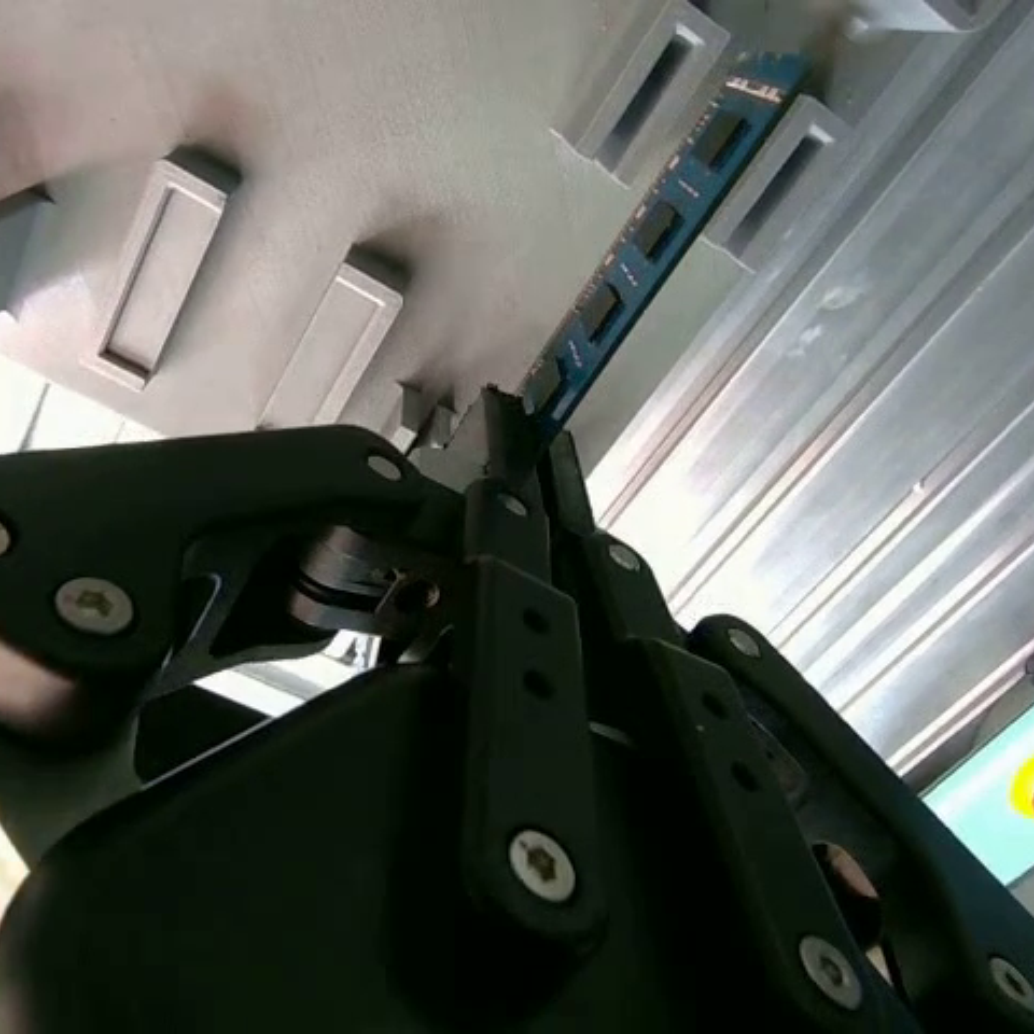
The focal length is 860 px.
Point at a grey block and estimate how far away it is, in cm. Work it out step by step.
Pixel: (188, 188)
Edge pixels: (109, 376), (203, 156)
Apparent size = sqrt((203 - 109)^2 + (376 - 156)^2) = 239 px
Physical size ≈ 6.0 cm
Distance from the camera = focal length * physical size / apparent size = 860 * 6.0 / 239 = 21.6 cm
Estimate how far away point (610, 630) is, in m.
0.112
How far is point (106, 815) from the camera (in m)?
0.064
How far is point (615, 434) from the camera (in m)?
0.242
